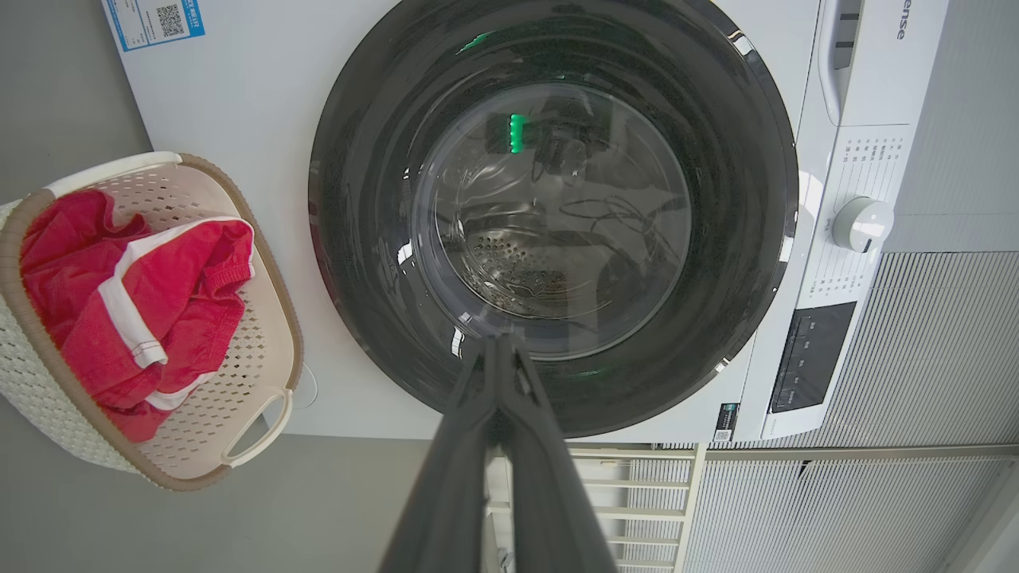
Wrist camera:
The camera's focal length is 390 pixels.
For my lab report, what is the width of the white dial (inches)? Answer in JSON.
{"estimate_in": 2}
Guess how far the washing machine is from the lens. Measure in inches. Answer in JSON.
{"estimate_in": 17}
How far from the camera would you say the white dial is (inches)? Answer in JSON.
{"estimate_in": 16}
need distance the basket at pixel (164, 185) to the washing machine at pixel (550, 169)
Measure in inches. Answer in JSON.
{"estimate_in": 16}
